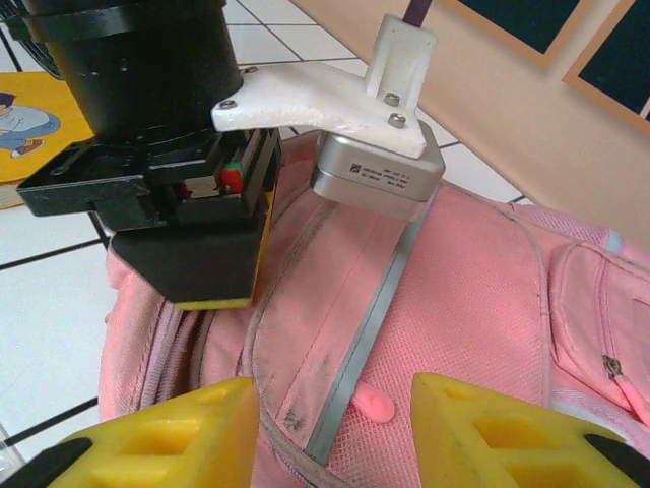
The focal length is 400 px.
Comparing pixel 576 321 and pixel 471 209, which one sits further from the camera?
pixel 471 209

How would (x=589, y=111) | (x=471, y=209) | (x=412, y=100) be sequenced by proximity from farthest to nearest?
(x=589, y=111) → (x=471, y=209) → (x=412, y=100)

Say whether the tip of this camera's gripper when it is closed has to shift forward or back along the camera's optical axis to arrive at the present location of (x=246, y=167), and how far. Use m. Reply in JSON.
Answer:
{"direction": "forward", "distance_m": 0.041}

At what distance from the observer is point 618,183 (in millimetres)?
401

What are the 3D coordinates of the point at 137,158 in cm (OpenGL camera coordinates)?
(-5.5, 2.7, -11.8)

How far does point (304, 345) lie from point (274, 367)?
0.057 feet

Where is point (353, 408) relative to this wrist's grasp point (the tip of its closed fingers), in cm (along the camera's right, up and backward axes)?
(1.1, -3.4, -7.9)

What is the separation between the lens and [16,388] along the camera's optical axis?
191 millimetres

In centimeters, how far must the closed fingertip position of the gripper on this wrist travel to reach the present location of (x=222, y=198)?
6.5

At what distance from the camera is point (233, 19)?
21.02 inches

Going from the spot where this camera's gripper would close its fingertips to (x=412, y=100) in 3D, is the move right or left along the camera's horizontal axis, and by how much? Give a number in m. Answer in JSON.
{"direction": "right", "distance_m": 0.030}

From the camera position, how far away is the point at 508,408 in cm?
7.1

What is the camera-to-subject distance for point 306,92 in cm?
13.1

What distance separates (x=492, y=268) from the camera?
9.90 inches

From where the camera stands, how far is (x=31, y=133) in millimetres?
275

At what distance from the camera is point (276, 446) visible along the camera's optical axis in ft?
0.513

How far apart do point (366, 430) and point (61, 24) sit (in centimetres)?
17.2

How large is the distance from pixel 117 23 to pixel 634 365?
298 mm

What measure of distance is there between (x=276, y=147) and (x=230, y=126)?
0.051 meters

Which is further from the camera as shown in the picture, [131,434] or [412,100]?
[412,100]

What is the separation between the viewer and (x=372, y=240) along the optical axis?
23.4 centimetres

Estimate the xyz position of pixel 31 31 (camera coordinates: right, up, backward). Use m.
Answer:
(-0.077, 0.057, -0.105)

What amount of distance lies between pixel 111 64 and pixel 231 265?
7.6cm

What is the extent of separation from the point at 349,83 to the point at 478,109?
0.400 metres

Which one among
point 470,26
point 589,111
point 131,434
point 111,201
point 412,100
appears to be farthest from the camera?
point 470,26

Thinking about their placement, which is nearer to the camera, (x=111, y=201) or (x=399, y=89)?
(x=111, y=201)

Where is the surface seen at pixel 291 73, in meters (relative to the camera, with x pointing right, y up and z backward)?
(-0.012, 0.064, -0.146)
